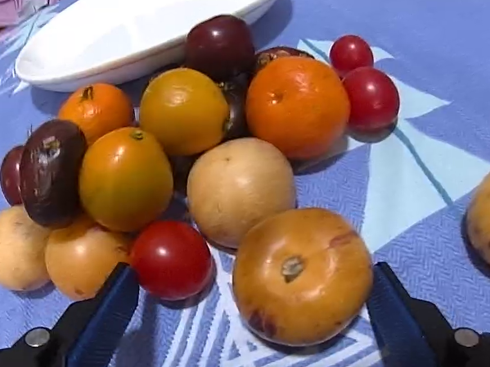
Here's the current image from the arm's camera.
Operator: Tell me the width of the brownish-orange fruit in the real world. A rough figure will do.
Robot: around 42mm
Operator: What's the distance between the white dish located at x=156, y=5 and the brownish-orange fruit located at x=302, y=275? A rough figure will do.
Robot: around 335mm
